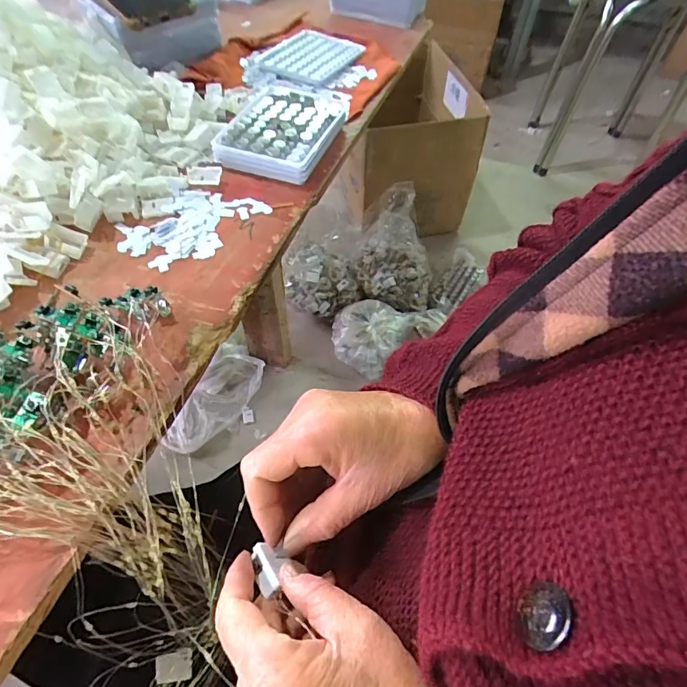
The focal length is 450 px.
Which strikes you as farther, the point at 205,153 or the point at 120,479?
the point at 205,153

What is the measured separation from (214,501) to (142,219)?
0.290 metres

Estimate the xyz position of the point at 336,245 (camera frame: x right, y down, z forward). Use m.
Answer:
(-0.015, -0.218, 0.990)

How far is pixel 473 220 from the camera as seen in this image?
1.209 metres

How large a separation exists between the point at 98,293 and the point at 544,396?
0.998ft

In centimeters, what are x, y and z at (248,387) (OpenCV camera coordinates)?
(-19.2, 8.8, 89.5)

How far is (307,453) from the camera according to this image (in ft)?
0.750

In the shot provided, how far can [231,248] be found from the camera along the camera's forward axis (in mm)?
361

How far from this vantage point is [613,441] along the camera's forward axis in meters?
0.152

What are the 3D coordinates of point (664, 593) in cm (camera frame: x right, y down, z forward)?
(9.0, 7.0, 12.5)

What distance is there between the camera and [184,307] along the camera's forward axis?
32.0cm

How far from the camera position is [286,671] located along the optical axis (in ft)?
0.571

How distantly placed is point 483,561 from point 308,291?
2.689 ft

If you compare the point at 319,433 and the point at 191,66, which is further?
the point at 191,66

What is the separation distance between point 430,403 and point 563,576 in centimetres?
11.5

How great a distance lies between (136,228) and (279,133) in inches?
6.49

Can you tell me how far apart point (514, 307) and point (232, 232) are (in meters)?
0.265

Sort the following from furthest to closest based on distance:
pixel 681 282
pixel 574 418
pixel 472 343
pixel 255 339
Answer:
1. pixel 255 339
2. pixel 472 343
3. pixel 574 418
4. pixel 681 282

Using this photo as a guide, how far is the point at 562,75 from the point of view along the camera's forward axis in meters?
1.476

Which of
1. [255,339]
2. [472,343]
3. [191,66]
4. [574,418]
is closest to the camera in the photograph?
[574,418]

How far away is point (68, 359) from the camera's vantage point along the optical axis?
0.242m

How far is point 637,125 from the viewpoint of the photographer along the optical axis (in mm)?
1567
